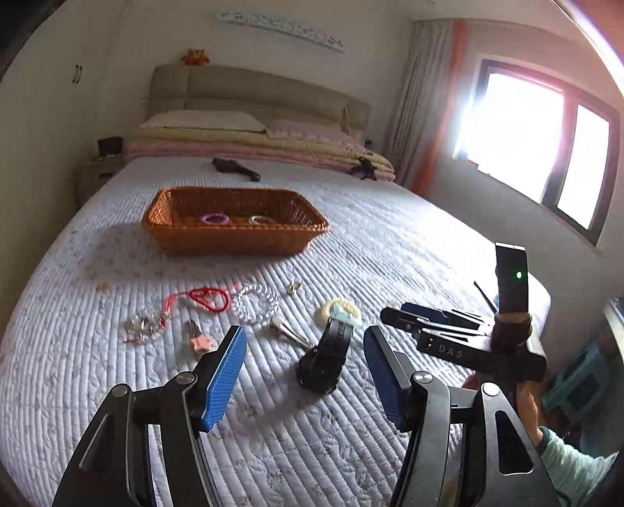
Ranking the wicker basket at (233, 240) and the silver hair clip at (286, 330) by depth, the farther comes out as the wicker basket.
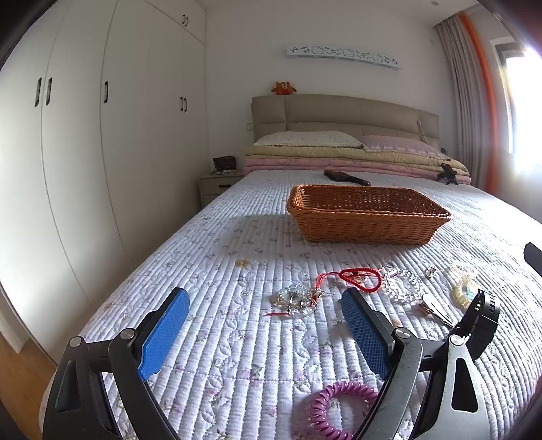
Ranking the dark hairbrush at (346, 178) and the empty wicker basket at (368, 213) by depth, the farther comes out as the dark hairbrush.
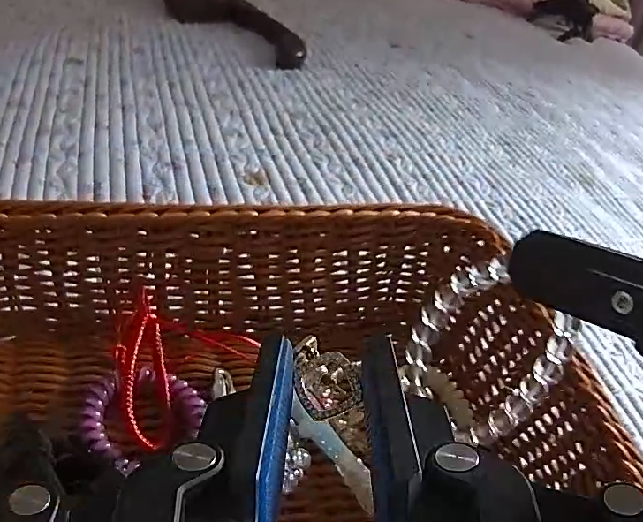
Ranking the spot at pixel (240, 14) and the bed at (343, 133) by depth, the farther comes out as the spot at pixel (240, 14).
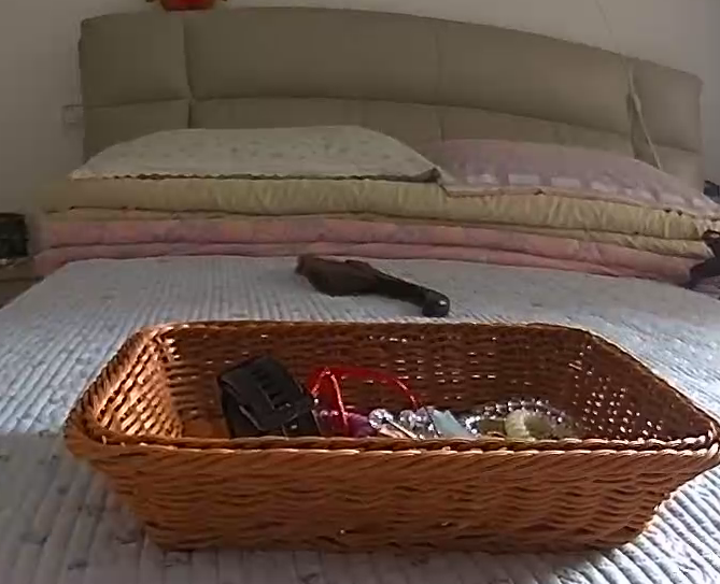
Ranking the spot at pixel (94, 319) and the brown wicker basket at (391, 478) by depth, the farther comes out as the spot at pixel (94, 319).
